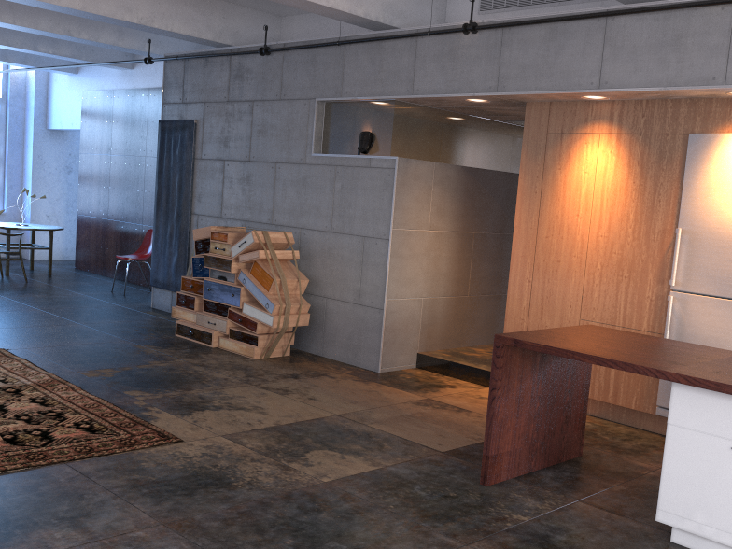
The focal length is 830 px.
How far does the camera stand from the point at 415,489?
499 centimetres

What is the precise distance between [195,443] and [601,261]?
3683mm

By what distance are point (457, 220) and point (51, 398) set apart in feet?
14.5

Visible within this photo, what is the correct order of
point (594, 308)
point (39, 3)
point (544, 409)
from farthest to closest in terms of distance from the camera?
point (39, 3) → point (594, 308) → point (544, 409)

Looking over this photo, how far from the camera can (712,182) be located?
6.26 m

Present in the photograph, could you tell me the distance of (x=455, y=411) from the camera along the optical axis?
22.8ft

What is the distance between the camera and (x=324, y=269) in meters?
8.82

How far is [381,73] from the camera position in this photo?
819 centimetres

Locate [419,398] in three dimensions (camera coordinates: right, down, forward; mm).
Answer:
(479, 1100, 7316)

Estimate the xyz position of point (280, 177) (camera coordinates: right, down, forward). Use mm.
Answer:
(-955, -1081, 9334)

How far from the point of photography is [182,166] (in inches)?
421

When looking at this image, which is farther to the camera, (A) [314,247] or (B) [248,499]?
(A) [314,247]

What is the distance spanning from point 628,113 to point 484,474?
3.41m

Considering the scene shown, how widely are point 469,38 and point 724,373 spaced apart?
4.17 meters

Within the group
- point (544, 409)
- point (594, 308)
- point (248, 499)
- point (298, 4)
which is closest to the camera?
point (248, 499)

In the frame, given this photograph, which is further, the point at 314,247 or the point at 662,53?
the point at 314,247

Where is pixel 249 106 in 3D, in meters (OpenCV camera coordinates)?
(-1.35, -1.95, 9.72)

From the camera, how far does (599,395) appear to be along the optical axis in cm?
703

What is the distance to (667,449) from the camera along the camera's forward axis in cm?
441

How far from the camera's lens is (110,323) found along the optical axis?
9872 millimetres

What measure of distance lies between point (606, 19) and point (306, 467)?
410cm

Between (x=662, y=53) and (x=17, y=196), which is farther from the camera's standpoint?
(x=17, y=196)

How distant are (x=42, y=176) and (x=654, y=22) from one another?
1297 cm
